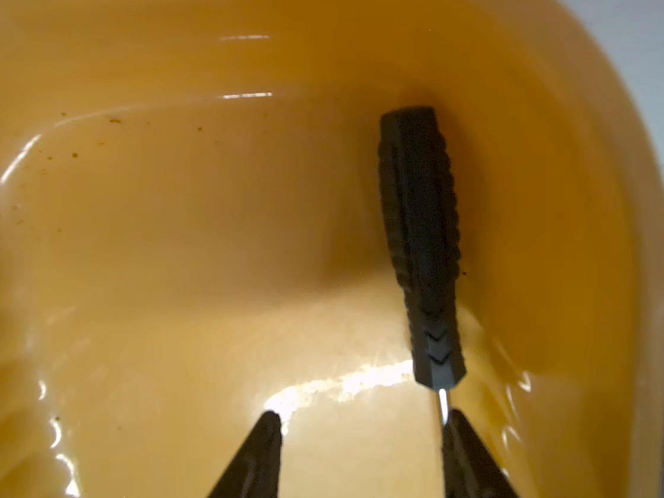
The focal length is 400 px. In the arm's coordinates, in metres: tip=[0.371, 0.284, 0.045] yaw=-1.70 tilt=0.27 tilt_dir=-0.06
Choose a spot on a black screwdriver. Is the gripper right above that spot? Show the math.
Black screwdriver: pixel (420, 246)
Going straight down, the gripper lands at: (359, 362)
Error right in the image ≈ 0.015 m
Error up in the image ≈ 0.040 m
Image right, in the arm's axes = (cos(yaw), sin(yaw)) = (cos(-1.70), sin(-1.70)) = (-0.129, -0.992)
Image up, in the arm's axes = (-sin(yaw), cos(yaw)) = (0.992, -0.129)
Move = error right · image right + error up · image up = 0.015 · (-0.129, -0.992) + 0.040 · (0.992, -0.129) = (0.038, -0.020) m
Goal = tip + move = (0.371, 0.284) + (0.038, -0.020) = (0.409, 0.264) m
Length of the move = √(0.038² + (-0.020)²) = 0.043 m
Lined up (within 0.02 m)? 0.043 ≥ 0.02, so no
